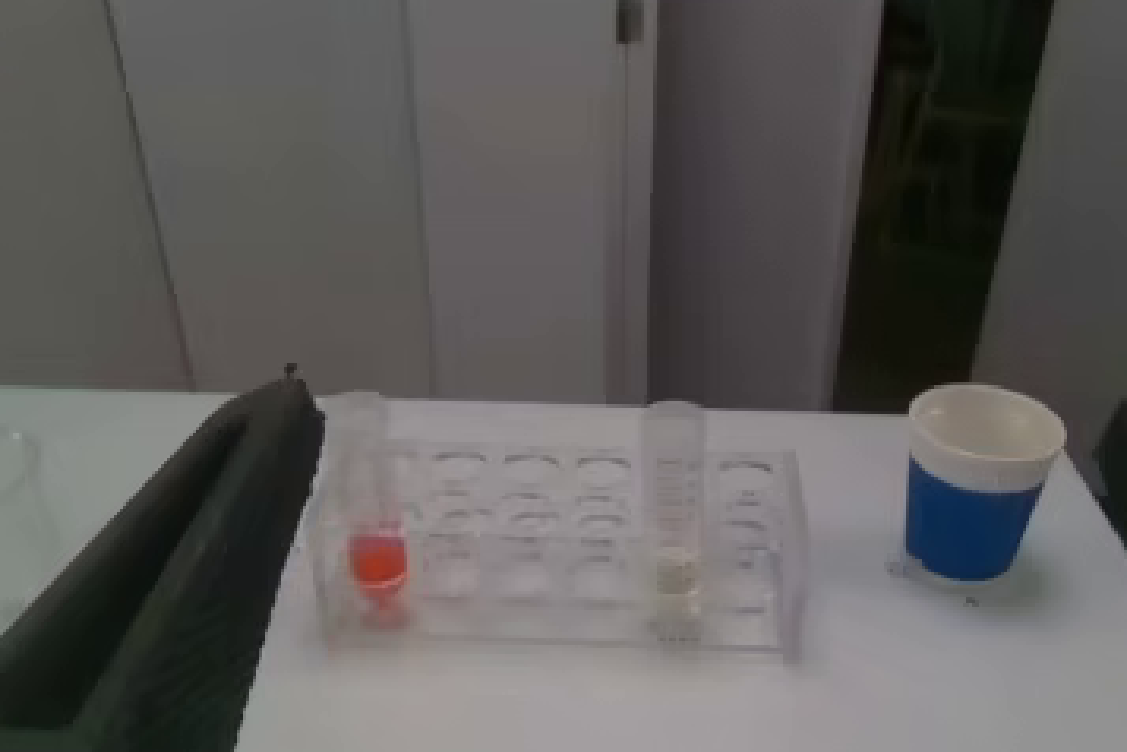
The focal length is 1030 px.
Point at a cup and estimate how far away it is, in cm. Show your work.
Location: (986, 428)
Edges: (980, 581), (989, 388)
Apparent span = √((989 - 980)² + (581 - 388)²) = 193 px
Real span ≈ 10.3 cm
Depth = focal length × real span / apparent span = 1030 × 10.3 / 193 = 55.0 cm
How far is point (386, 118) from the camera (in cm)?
138.5
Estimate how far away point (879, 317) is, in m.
2.49
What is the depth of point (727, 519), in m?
0.50
